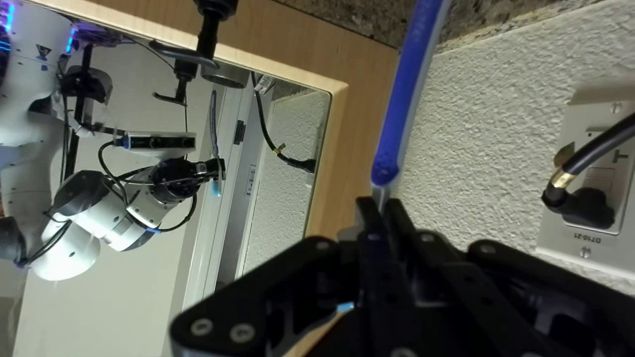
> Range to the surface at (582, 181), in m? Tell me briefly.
The depth is 0.241 meters.
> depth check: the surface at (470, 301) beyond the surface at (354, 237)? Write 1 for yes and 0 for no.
0
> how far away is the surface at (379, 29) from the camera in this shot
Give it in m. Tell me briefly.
Maybe 0.394 meters.
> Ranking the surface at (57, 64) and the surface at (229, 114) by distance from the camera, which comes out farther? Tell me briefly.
That would be the surface at (229, 114).
